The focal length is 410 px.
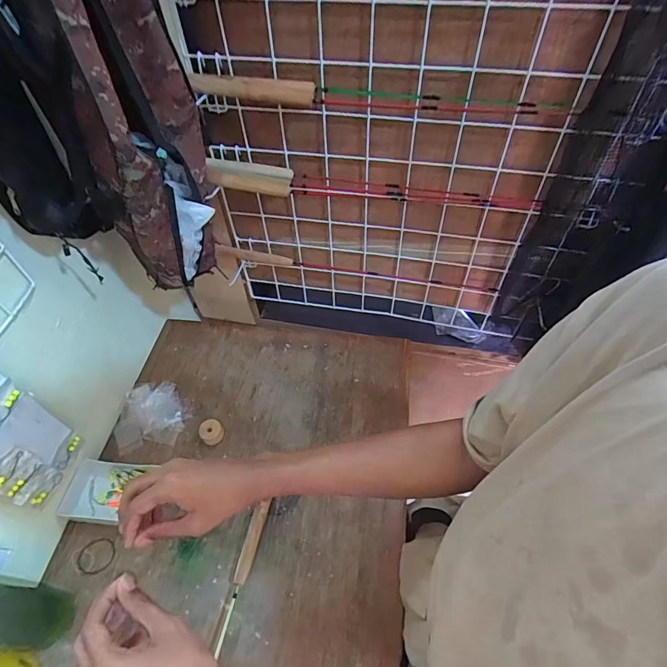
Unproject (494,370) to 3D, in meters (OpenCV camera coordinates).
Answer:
(0.354, 0.080, 0.908)

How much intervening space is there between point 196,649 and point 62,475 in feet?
1.140

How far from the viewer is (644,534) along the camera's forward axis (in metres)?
0.198

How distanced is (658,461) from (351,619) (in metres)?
0.466

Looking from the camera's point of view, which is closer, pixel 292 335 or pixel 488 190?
pixel 488 190

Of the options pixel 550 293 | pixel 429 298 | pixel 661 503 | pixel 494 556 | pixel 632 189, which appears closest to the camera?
pixel 661 503

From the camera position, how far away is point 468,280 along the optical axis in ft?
2.335

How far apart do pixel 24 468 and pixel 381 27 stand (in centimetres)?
67.6

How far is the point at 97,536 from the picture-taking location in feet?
1.961

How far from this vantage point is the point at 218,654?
514 millimetres

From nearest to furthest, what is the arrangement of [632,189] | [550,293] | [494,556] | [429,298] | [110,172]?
[494,556] → [110,172] → [632,189] → [550,293] → [429,298]

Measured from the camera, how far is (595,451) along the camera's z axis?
0.239 meters

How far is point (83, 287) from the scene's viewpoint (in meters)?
0.602

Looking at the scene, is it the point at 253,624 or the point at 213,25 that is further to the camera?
the point at 253,624

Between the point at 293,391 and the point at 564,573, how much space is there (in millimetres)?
538

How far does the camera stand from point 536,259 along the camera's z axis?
641 millimetres

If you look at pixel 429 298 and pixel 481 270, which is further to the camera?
pixel 429 298

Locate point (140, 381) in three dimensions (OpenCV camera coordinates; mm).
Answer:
(-353, 88, 754)

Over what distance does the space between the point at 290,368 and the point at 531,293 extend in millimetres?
438

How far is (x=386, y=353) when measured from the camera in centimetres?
77.3

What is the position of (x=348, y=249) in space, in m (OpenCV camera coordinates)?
(0.025, -0.146, 0.717)

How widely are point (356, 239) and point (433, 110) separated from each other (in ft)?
0.801

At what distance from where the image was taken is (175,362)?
77.3 cm
